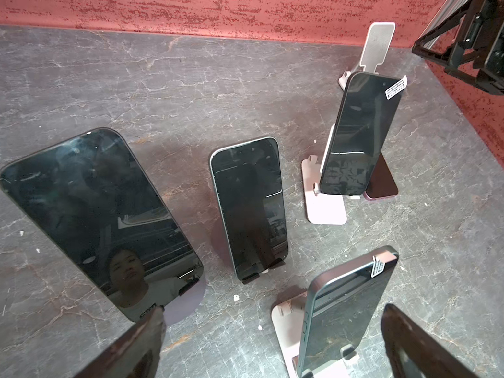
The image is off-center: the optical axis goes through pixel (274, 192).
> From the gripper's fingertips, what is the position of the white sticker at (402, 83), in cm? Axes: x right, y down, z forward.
(14.8, -16.8, 15.6)
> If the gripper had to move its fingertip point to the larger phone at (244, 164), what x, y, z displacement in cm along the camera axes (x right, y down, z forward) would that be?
(-2.7, -7.5, 11.1)
